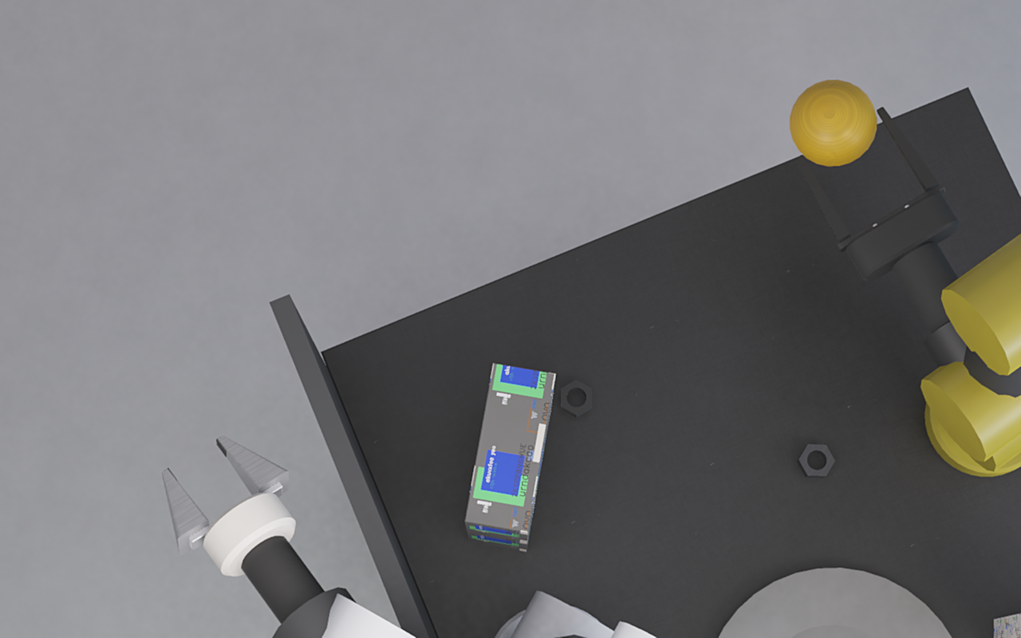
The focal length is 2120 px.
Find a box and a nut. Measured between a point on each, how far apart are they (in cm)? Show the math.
Box: at (509, 457), depth ≈ 195.4 cm
Nut: at (823, 453), depth ≈ 215.8 cm
Gap across the image ≈ 32.0 cm
Depth gap = 215.8 − 195.4 = 20.4 cm
Total distance = √(gap across the image² + depth gap²) = √(32.0² + 20.4²) = 37.9 cm
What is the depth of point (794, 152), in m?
3.14
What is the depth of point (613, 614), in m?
2.14
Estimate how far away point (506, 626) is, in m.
2.11
